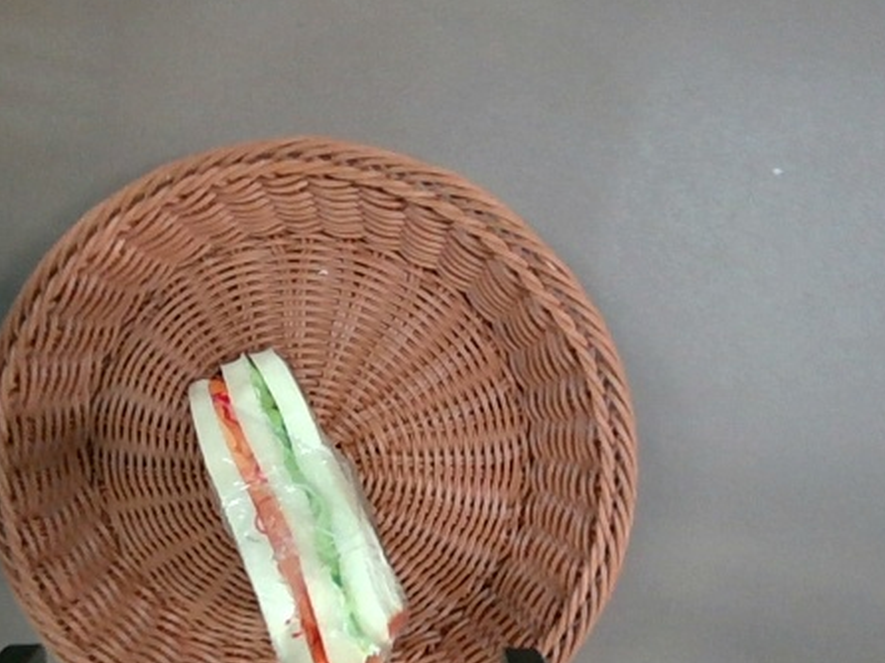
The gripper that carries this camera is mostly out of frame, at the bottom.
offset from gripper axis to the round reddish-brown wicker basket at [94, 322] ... 10.0 cm to the left, then 6.0 cm up
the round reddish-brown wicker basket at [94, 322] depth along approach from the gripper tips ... 20.9 cm
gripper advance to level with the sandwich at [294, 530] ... 13.7 cm
